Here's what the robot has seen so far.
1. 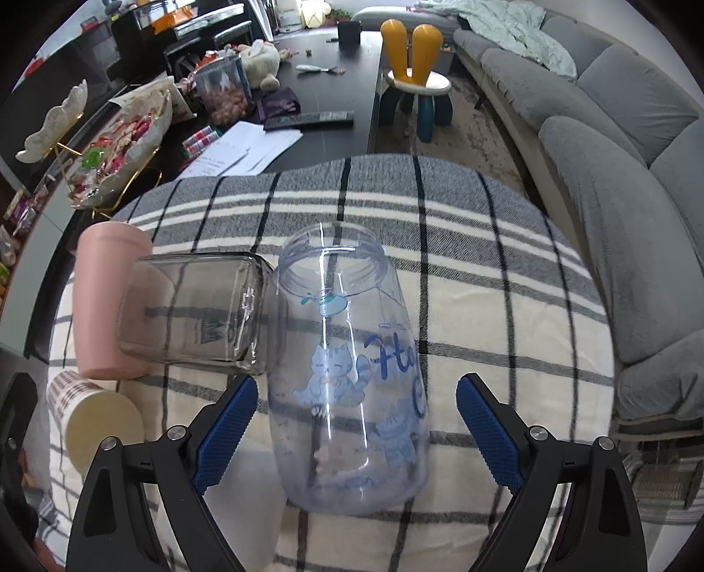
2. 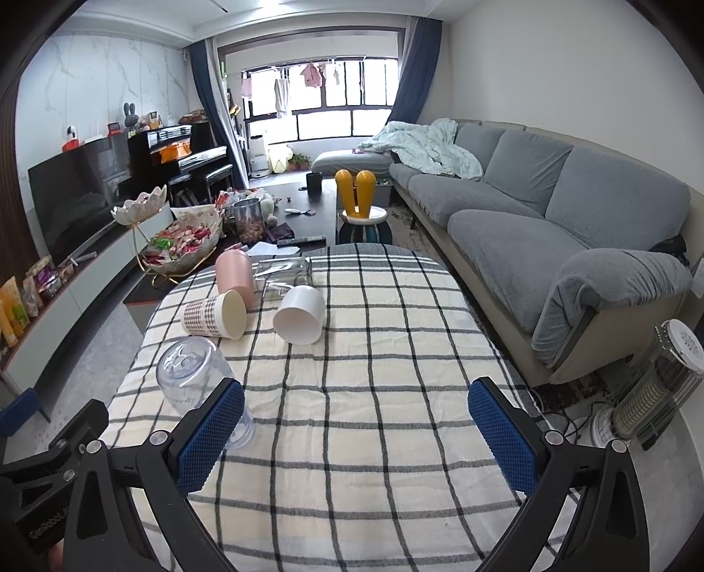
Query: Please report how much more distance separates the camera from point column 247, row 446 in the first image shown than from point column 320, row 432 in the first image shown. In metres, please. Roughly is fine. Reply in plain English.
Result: By about 0.05 metres.
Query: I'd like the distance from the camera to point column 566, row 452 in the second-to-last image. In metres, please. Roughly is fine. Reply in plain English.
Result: I'd estimate 0.05 metres.
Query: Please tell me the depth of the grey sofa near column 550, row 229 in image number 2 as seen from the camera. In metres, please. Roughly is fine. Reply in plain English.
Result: Close to 0.95 metres.
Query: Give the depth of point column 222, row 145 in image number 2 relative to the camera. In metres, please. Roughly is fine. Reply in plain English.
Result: About 2.70 metres.
